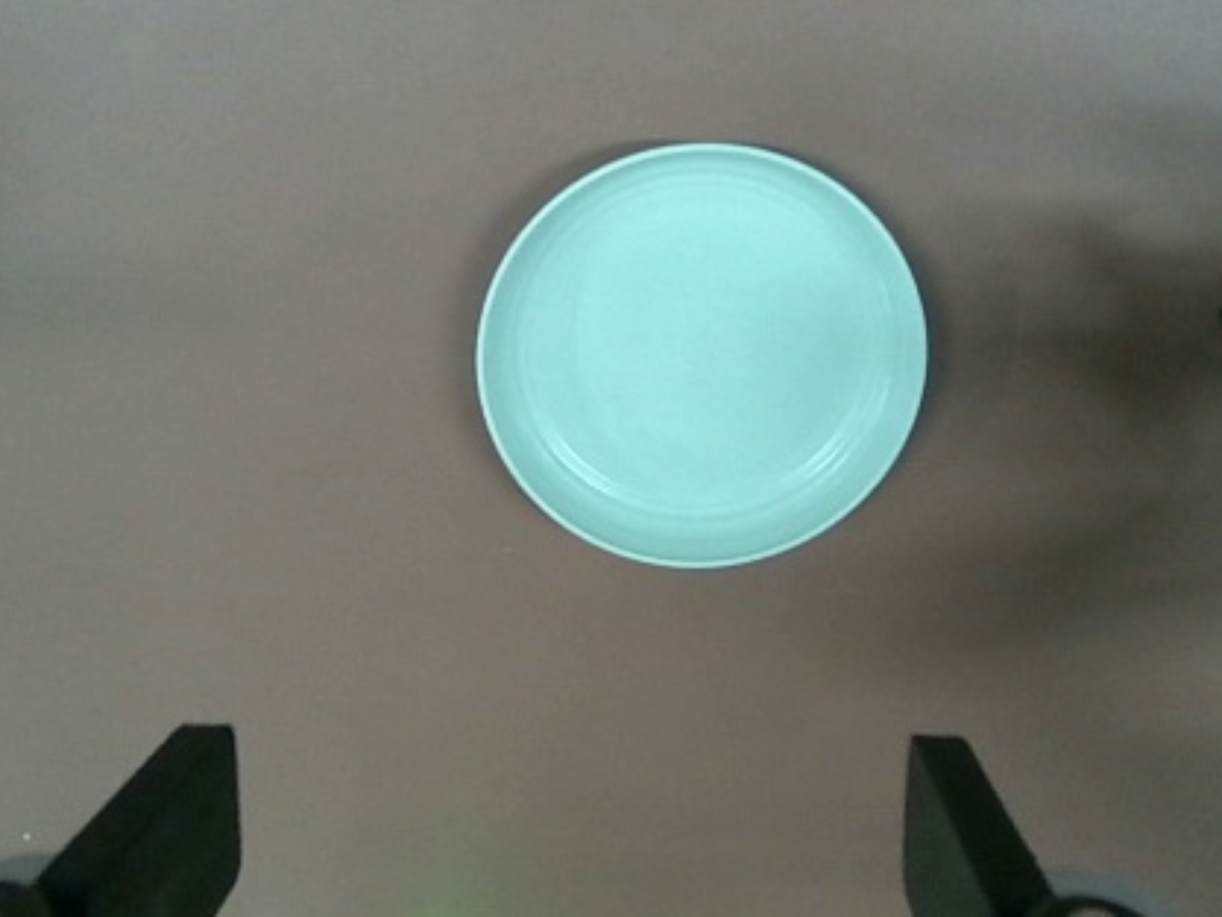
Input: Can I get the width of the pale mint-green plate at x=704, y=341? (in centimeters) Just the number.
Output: 19.7
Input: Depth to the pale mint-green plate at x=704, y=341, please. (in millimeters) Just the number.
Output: 521
